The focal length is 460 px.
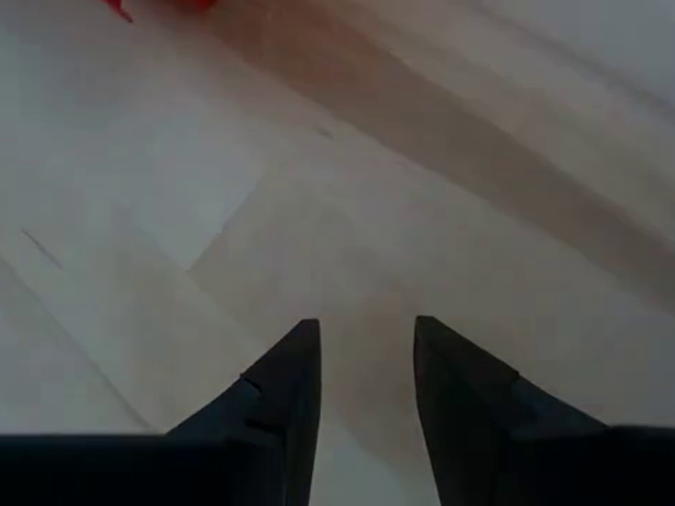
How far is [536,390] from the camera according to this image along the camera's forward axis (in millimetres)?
69

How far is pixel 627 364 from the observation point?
0.116 m

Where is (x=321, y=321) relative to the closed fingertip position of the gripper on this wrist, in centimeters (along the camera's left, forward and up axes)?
(1.0, 2.5, -0.1)

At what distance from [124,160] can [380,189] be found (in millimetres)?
89

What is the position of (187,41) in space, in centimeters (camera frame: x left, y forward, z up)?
(5.0, 15.1, 7.1)

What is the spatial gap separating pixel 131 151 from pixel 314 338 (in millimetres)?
104

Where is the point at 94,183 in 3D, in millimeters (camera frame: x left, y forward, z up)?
(85, 156, 24)

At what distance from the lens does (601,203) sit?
0.393ft

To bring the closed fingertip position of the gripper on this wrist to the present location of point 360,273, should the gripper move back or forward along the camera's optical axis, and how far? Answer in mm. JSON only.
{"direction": "forward", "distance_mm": 23}

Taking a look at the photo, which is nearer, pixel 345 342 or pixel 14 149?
pixel 345 342

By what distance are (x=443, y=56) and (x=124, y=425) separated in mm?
151

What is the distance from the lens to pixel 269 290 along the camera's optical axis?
0.455ft

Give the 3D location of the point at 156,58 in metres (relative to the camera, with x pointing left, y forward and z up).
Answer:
(0.062, 0.153, 0.067)

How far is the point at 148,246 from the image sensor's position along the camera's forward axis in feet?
0.490

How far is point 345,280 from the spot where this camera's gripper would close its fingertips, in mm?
27

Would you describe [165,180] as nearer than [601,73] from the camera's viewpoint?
No

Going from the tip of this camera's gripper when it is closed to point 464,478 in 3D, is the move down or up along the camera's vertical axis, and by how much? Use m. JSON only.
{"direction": "down", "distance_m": 0.018}

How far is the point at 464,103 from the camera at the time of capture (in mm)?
129

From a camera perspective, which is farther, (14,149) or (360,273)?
(14,149)

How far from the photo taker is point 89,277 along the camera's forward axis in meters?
0.154

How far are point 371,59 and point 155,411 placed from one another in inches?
5.06

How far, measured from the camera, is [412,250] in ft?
0.426

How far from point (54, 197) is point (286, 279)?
9.3cm

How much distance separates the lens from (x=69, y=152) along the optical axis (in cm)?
15.9

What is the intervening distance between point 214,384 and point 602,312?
11.1 cm
